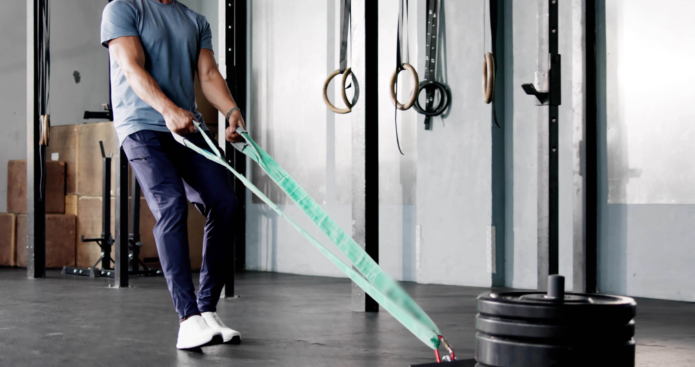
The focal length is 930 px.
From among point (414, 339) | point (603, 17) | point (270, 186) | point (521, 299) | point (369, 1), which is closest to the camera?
point (521, 299)

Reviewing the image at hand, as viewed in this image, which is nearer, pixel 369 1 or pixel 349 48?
pixel 369 1

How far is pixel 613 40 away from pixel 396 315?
3851 mm

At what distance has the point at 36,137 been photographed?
6.90 metres

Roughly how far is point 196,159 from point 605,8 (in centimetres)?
335

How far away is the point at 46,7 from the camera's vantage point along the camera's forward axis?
22.4 ft

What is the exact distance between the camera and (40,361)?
3009 mm

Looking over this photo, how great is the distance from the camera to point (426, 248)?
21.9 feet

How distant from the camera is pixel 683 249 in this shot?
5426 millimetres

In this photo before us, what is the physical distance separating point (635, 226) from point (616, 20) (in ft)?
4.08

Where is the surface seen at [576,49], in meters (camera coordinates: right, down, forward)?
(1.40, -0.82, 5.83)

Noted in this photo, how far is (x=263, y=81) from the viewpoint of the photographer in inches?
317

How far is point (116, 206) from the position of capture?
20.3 ft

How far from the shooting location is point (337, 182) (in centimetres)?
745

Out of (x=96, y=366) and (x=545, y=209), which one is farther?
(x=545, y=209)

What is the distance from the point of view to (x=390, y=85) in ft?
20.0

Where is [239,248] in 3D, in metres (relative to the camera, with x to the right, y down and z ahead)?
(-0.95, 0.58, 8.17)

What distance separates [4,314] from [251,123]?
394cm

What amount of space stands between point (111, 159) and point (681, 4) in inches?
169

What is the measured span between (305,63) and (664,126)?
10.3 feet

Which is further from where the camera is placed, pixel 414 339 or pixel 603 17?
pixel 603 17

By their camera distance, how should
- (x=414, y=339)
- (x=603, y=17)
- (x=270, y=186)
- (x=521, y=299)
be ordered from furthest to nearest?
(x=270, y=186), (x=603, y=17), (x=414, y=339), (x=521, y=299)

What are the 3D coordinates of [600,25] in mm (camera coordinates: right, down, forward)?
(1545, -965, 5841)
